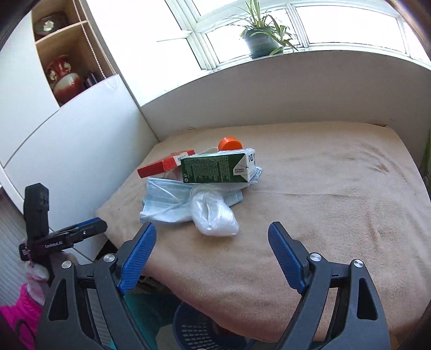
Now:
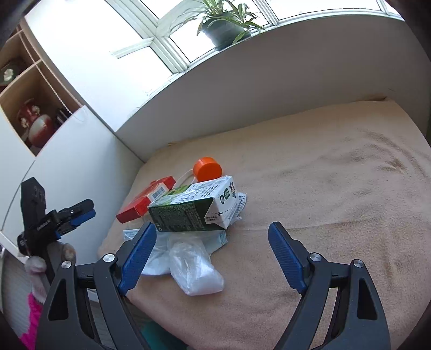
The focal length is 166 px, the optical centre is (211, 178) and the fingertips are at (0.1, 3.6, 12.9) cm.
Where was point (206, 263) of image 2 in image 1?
[226, 208]
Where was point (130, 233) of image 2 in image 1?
[155, 181]
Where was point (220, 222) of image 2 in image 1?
[245, 175]
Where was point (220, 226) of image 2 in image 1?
[244, 178]
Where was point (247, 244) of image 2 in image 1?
[259, 202]
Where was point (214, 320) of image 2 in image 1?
[224, 263]
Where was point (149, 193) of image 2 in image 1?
[175, 156]
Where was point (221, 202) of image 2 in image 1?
[248, 160]
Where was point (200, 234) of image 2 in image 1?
[224, 186]
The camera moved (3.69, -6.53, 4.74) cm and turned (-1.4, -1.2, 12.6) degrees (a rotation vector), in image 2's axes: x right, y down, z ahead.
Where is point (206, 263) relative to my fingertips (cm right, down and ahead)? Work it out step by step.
Same point in image 1: (226, 208)
Lens distortion: too large to triangulate
Estimated depth: about 16.5 cm
Right of the camera: about -0.6 cm
Down from the camera: about 9.2 cm
Offset = (right, down, depth) - fingertips = (-0.6, 9.2, 16.5) - (0.1, 3.6, 12.9) = (-0.7, 5.6, 3.6) cm
Would the fingertips close on that exact spot? no
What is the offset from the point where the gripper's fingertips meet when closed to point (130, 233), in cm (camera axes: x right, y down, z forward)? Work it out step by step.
Same point in image 1: (155, 181)
Lens distortion: too large to triangulate
Estimated depth: about 22.0 cm
Right of the camera: about -12.3 cm
Down from the camera: about 8.3 cm
Offset = (right, down, depth) - fingertips = (-12.3, 8.3, 22.0) - (0.1, 3.6, 12.9) = (-12.4, 4.7, 9.1) cm
Would the fingertips close on that exact spot? no
